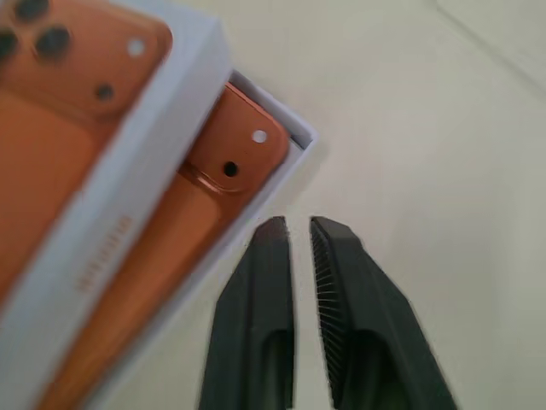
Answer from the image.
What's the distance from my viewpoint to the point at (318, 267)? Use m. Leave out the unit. 0.080
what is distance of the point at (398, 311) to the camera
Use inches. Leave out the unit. 2.5
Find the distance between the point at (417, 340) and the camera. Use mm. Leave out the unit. 59
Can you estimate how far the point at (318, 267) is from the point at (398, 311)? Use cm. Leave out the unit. 2.2
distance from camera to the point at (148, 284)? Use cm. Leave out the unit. 14.3
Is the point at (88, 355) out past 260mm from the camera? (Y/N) N
